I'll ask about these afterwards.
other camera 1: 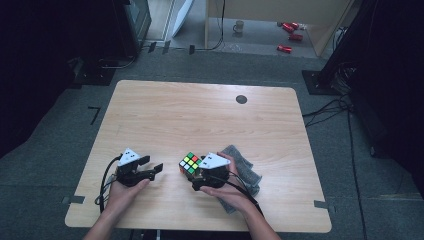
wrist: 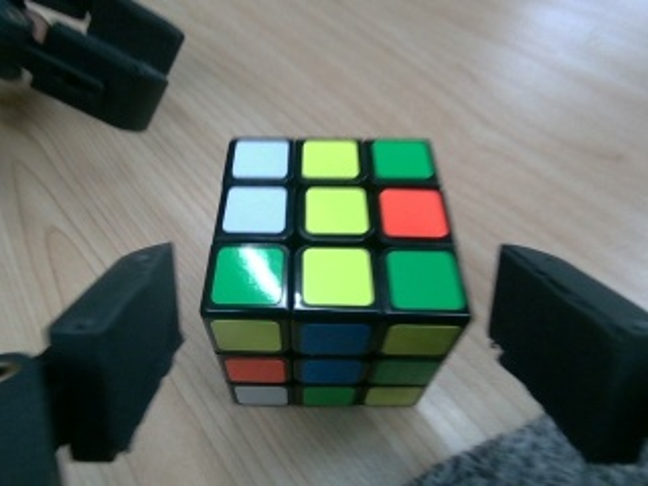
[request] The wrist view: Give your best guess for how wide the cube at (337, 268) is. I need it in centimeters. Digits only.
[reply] 5.3
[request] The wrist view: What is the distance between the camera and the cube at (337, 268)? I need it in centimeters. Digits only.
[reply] 9.3
